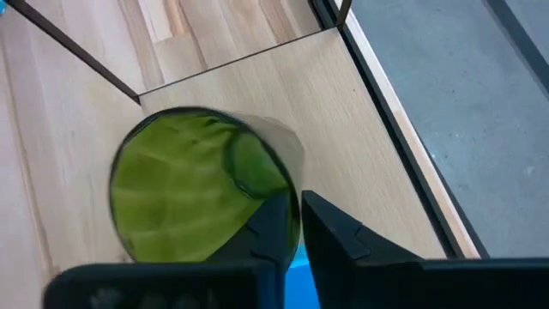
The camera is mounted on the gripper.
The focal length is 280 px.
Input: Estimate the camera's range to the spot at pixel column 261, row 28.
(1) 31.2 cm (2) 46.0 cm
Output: (1)
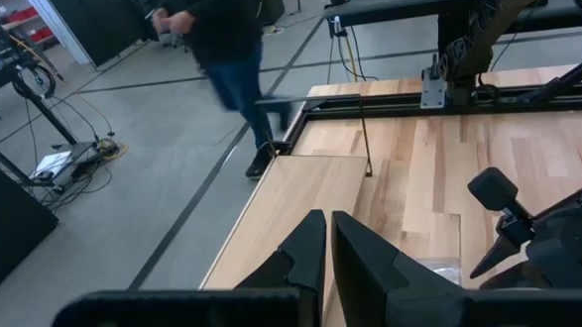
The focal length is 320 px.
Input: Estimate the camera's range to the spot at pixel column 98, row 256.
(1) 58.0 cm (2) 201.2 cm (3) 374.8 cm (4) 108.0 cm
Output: (2)
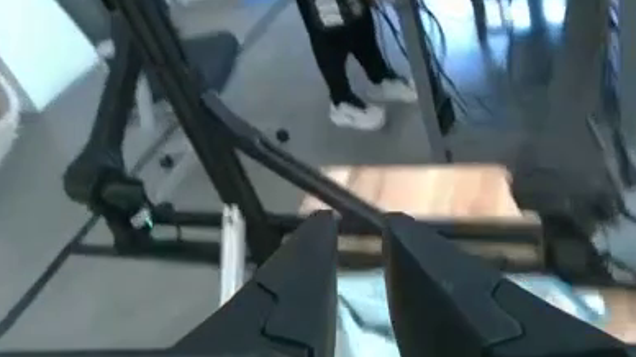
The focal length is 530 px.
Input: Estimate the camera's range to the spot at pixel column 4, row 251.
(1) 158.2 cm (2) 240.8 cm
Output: (2)
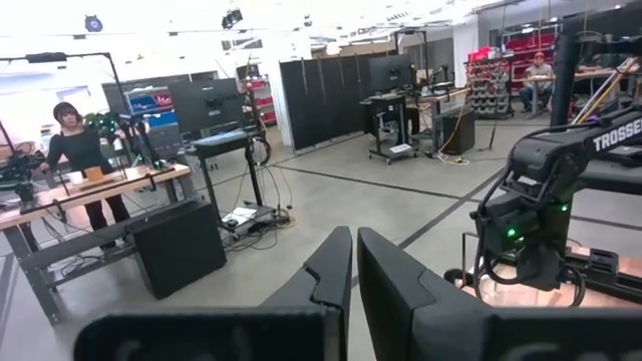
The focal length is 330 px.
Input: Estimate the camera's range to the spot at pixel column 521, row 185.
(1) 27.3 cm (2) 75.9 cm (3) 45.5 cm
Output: (3)
